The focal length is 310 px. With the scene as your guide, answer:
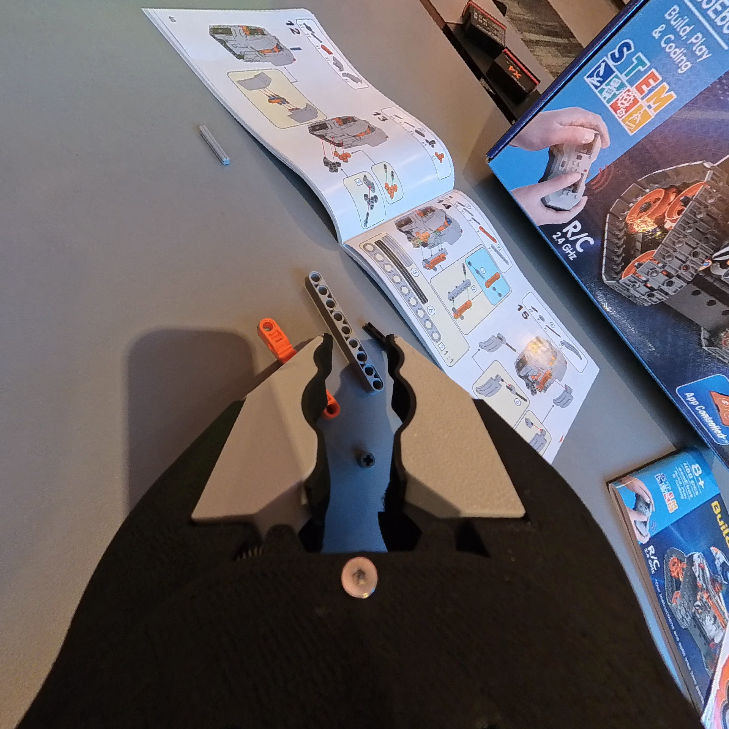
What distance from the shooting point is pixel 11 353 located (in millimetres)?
109

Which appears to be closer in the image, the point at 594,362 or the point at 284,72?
the point at 284,72

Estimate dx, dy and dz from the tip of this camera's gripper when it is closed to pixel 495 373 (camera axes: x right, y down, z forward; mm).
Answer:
(85, 19, 43)

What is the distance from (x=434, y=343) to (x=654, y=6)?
224 mm

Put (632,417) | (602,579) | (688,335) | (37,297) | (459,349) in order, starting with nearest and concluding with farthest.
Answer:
(602,579) → (37,297) → (459,349) → (688,335) → (632,417)

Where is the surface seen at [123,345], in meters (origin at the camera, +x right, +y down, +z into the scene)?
(-0.097, -0.008, 0.123)

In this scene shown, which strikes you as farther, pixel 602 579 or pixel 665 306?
pixel 665 306

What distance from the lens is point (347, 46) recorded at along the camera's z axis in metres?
0.25

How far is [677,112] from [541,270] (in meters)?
0.11

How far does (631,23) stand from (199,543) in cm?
32.1

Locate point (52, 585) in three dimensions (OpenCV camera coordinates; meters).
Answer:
(-0.097, 0.069, 0.095)

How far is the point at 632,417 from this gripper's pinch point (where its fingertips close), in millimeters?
236

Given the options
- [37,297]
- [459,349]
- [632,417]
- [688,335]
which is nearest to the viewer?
[37,297]

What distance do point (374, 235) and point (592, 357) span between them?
0.20 m

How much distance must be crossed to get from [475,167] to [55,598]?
1.173 feet

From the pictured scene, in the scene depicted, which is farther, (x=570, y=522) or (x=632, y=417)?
(x=632, y=417)

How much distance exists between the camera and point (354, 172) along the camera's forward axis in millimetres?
184

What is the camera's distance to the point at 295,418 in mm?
87

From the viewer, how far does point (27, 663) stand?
0.09m

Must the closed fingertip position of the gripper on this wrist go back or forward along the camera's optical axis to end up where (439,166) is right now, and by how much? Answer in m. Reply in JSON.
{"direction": "forward", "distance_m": 0.069}

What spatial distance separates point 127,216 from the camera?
0.14m

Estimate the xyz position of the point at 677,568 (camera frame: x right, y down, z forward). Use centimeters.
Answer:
(20.4, 13.3, 19.9)

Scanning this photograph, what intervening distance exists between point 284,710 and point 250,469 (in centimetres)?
4.3

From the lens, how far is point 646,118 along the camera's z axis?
187 mm

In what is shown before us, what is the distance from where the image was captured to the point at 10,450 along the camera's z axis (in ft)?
0.33

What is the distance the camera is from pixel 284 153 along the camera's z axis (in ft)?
0.57

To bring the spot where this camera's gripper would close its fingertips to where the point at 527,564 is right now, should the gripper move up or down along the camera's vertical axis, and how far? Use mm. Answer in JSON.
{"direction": "down", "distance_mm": 49}
